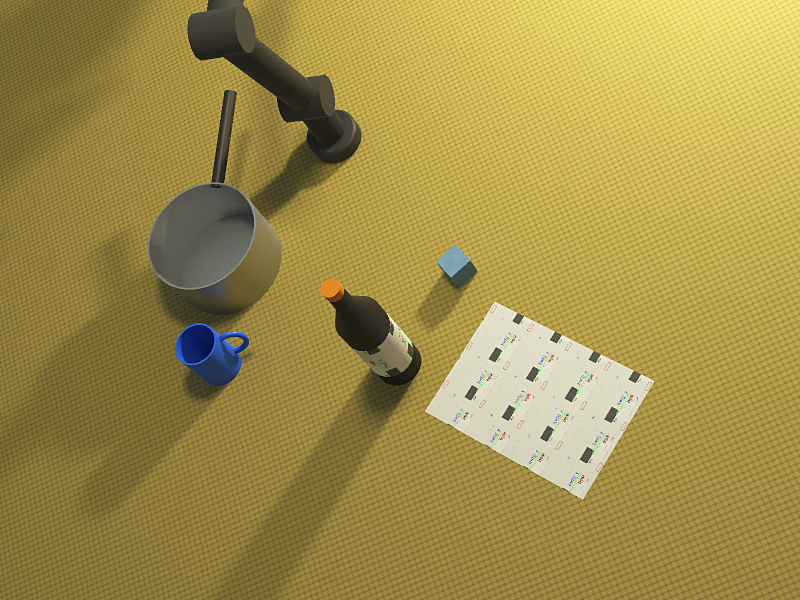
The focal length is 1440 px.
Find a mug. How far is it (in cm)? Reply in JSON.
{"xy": [210, 353], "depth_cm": 232.6}
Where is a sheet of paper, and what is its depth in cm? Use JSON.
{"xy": [540, 399], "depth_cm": 220.9}
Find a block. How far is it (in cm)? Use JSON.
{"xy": [456, 266], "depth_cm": 230.5}
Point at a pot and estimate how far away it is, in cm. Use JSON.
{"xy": [215, 239], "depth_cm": 253.2}
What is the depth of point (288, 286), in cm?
244.6
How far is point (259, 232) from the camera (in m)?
2.390
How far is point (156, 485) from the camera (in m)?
2.374
